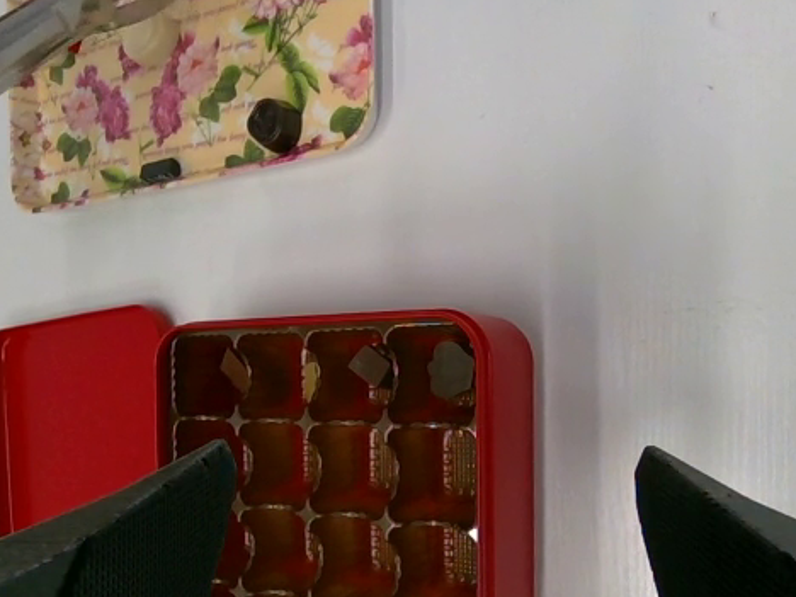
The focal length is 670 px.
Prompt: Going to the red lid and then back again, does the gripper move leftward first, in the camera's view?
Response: yes

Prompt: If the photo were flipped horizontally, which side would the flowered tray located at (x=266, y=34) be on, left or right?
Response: right

